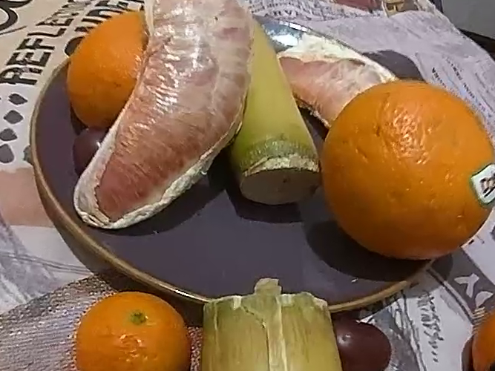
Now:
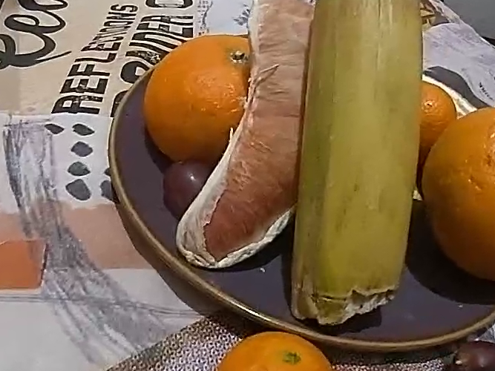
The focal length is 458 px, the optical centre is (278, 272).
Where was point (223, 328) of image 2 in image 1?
[107, 285]
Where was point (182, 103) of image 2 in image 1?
[92, 74]
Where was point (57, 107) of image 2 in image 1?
[0, 78]
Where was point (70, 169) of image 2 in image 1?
[0, 135]
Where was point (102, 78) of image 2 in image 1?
[46, 51]
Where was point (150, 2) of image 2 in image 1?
out of view
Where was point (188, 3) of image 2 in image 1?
out of view
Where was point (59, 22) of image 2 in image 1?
out of view
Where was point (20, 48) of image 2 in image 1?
out of view
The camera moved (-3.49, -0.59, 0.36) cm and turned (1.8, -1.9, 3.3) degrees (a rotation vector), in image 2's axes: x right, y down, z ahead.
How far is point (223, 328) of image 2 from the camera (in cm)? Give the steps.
In image 1: (107, 285)
Lens distortion: too large to triangulate
Estimated depth ≈ 14.6 cm
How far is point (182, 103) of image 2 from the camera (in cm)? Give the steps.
In image 1: (92, 74)
Lens distortion: too large to triangulate
Estimated depth ≈ 15.4 cm
